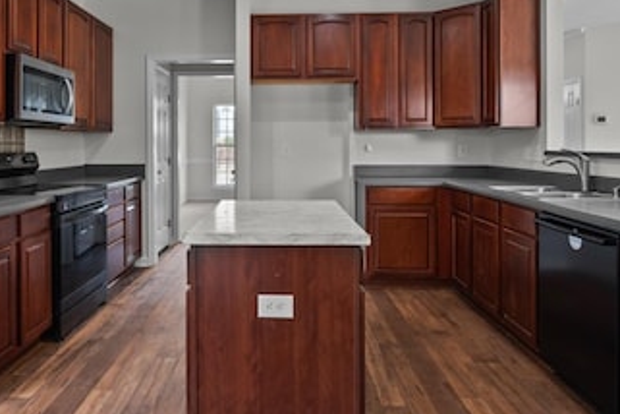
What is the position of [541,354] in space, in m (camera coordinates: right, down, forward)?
(1.20, 0.76, 2.93)

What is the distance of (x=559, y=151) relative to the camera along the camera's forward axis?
3685 millimetres

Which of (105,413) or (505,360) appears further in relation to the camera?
(505,360)

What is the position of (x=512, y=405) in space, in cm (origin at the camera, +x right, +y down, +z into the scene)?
(91, 89, 256)

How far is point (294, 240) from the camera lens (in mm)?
1724

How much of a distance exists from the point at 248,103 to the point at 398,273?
1.90 metres

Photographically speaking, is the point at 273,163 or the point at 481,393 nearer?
the point at 481,393

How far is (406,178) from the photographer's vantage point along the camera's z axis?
174 inches

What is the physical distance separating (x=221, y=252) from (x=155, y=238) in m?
3.36

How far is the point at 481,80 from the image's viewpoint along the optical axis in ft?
13.8

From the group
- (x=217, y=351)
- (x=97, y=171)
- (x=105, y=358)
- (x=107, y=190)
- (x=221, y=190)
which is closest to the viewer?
(x=217, y=351)

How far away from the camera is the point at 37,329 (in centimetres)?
282

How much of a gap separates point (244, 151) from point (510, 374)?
248 centimetres

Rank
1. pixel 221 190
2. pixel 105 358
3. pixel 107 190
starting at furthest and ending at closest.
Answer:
pixel 221 190 > pixel 107 190 > pixel 105 358

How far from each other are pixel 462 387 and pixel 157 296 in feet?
7.60

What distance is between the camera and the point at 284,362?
1826 mm

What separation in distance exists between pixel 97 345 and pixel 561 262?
2587 mm

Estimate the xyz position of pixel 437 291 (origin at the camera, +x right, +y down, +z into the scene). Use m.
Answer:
(0.99, 0.65, 4.31)

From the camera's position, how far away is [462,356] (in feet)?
10.1

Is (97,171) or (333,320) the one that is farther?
(97,171)

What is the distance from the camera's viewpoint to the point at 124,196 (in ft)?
13.6

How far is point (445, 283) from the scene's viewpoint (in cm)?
445

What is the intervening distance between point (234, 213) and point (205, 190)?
761 cm
